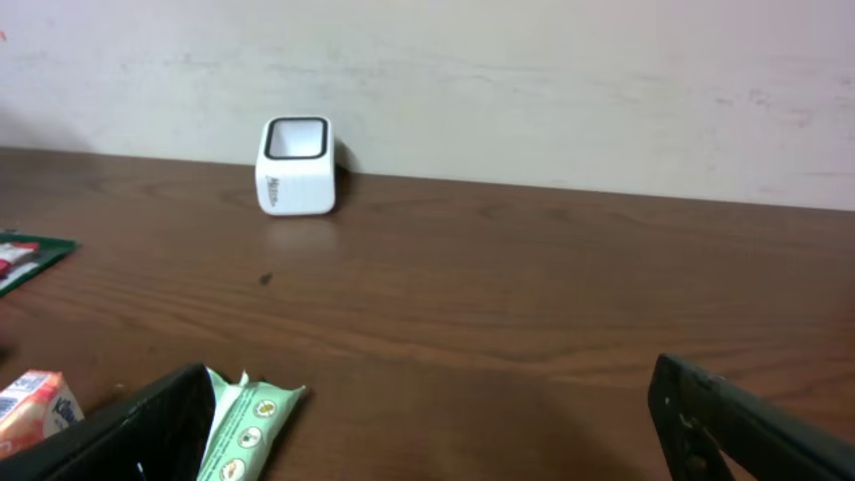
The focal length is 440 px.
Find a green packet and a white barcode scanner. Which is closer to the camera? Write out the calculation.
Green packet: at (254, 408), depth ≈ 25.4 cm
White barcode scanner: at (295, 165), depth ≈ 48.7 cm
Depths: 25.4 < 48.7
Answer: green packet
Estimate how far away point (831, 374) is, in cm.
32.3
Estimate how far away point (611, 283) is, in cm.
41.4
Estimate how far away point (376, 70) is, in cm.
56.1
